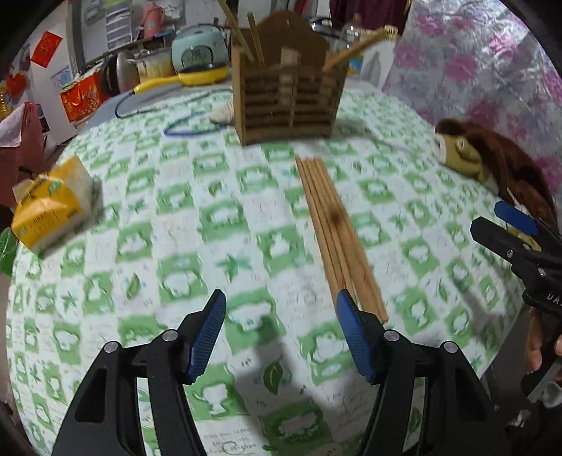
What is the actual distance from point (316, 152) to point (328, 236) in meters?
0.143

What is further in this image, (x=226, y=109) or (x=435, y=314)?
(x=226, y=109)

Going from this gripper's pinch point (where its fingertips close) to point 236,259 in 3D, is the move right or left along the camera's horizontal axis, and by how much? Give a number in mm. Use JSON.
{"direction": "left", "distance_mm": 39}

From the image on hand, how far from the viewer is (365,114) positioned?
0.392 m

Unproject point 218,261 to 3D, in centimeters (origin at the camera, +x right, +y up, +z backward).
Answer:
(-5.5, -2.0, -17.9)

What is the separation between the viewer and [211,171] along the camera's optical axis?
240 millimetres

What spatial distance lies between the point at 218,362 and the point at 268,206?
15.3 centimetres

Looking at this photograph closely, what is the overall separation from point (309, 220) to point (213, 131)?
0.215m

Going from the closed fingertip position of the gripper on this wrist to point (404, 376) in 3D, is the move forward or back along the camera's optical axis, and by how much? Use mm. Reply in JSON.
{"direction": "back", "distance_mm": 78}

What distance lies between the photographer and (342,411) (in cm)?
11.7

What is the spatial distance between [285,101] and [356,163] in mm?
128

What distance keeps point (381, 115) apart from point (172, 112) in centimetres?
45.7

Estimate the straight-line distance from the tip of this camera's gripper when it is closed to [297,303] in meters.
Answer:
0.040

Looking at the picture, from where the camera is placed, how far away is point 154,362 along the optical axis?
57mm

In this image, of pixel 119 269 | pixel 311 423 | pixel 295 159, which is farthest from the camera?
pixel 295 159

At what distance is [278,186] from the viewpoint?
0.771 ft

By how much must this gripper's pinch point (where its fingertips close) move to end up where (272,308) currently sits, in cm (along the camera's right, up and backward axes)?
(-0.8, -1.9, -3.1)

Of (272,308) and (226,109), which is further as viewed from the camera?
(226,109)

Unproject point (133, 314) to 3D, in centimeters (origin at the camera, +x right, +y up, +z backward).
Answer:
(-12.4, -6.3, -14.1)

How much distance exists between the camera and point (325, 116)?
10.79 inches

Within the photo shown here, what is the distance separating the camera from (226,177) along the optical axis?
0.236 meters

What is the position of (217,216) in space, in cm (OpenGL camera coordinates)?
(-6.3, 2.2, -20.4)

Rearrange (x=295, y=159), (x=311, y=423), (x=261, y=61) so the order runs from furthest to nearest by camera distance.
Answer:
(x=295, y=159), (x=261, y=61), (x=311, y=423)

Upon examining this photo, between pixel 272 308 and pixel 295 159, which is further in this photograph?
pixel 295 159

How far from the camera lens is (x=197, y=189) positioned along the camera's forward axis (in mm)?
222

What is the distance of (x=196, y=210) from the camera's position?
0.206 meters

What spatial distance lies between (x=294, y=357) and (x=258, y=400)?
0.138 ft
